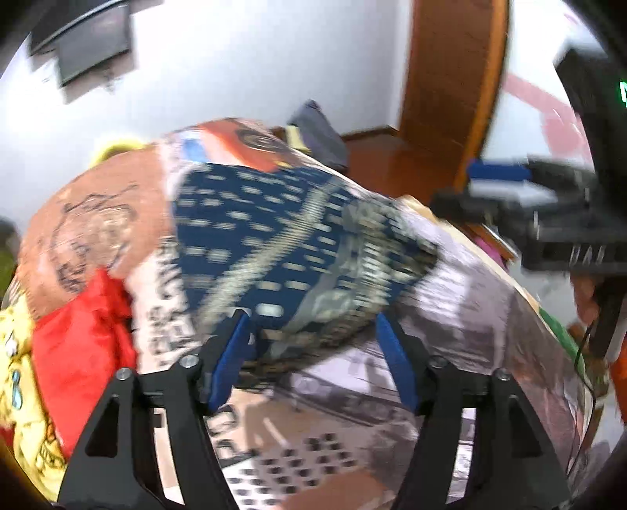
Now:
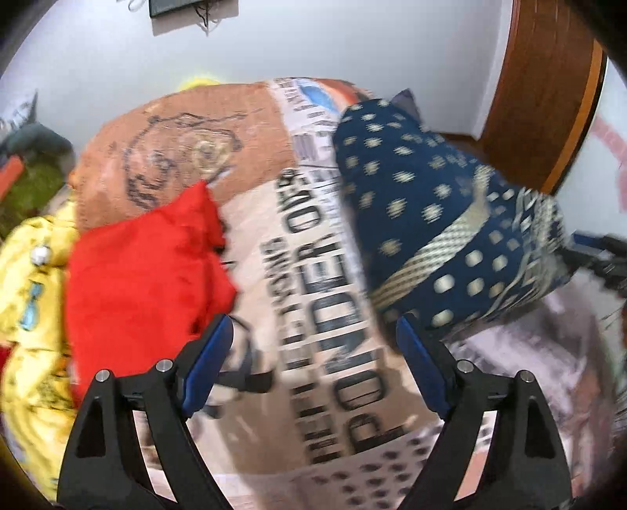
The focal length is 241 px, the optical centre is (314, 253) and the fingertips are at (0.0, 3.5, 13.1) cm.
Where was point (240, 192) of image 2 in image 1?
[137, 265]
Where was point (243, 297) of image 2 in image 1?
[142, 357]
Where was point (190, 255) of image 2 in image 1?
[102, 333]
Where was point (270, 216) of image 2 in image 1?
[152, 286]
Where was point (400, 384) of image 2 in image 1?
[243, 416]
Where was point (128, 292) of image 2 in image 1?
[75, 366]
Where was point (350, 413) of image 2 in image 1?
[214, 438]
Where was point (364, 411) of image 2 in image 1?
[222, 437]
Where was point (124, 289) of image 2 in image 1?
[72, 365]
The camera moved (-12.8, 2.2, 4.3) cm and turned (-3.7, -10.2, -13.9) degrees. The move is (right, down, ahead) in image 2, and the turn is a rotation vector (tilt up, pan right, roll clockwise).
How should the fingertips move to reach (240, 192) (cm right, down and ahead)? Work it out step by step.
In image 1: (137, 265)
Lens distortion: too large to triangulate
Depth ≈ 33.9 cm
Right of the camera ≈ -10.9 cm
Down from the camera ≈ -9.0 cm
Offset = (right, down, depth) - fingertips = (-10.9, -9.0, 33.9) - (0.0, 3.5, 13.1) = (-10.9, -12.5, 20.8) cm
Would closing now pinch that exact spot? no
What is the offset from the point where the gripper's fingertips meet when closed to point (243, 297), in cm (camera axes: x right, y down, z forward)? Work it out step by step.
In image 1: (142, 357)
Lens distortion: too large to triangulate
Depth ≈ 22.5 cm
Right of the camera ≈ -6.9 cm
Down from the camera ≈ 4.4 cm
Offset = (right, down, depth) - fingertips = (-6.9, 4.4, 22.5) - (0.0, 3.5, 13.1) = (-6.9, 0.9, 9.4) cm
Would closing now pinch that exact spot? no
